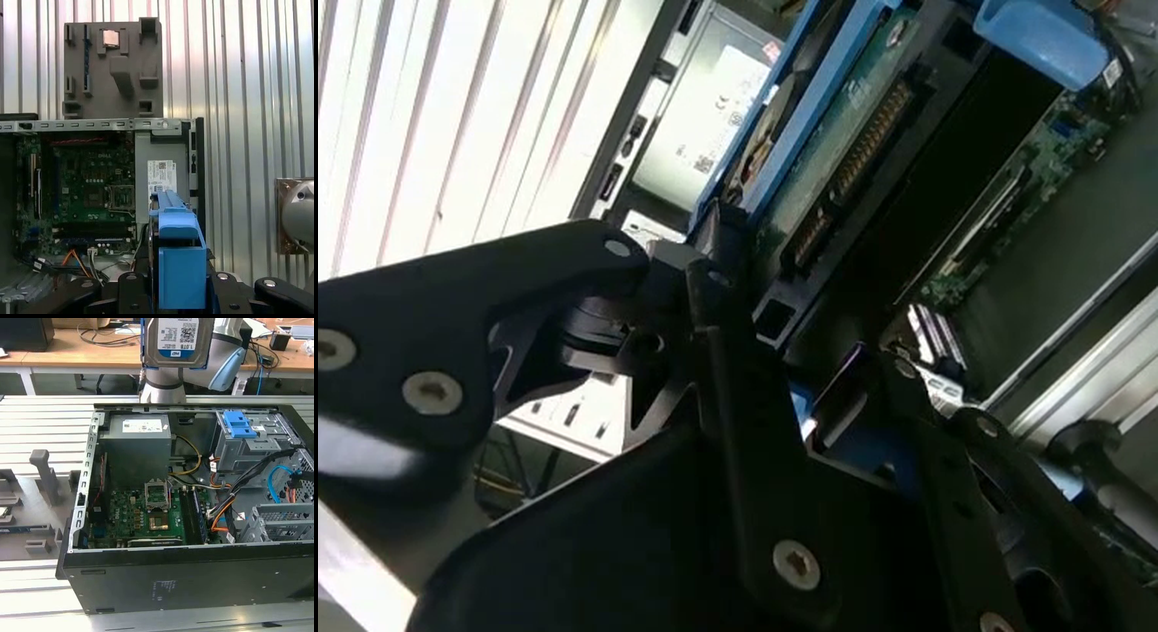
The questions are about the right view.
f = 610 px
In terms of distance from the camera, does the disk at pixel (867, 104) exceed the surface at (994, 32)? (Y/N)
Y
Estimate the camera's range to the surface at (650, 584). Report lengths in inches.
2.5 inches
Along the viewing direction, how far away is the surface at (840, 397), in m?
0.127 metres
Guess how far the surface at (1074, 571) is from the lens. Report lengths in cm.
9.4 centimetres
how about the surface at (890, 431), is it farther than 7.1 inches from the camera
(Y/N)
N
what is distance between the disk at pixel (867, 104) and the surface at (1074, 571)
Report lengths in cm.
9.0 centimetres
